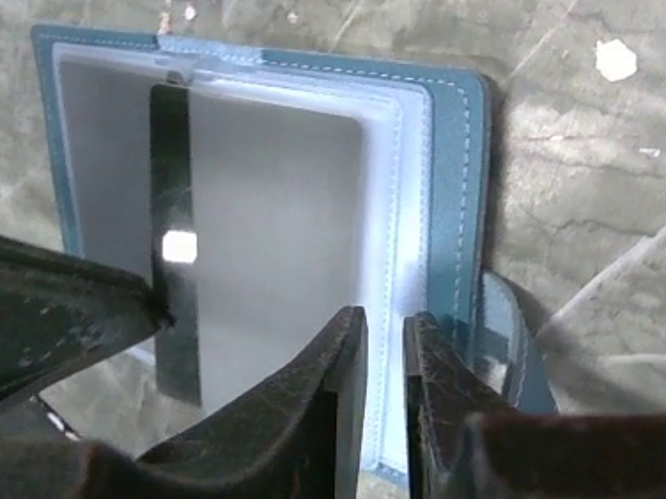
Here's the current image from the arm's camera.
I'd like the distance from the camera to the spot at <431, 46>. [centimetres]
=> 13.9
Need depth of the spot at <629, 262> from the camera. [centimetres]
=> 12.5
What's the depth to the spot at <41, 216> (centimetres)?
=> 26.7
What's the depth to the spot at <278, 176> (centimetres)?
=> 16.6
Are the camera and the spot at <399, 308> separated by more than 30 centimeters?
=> no
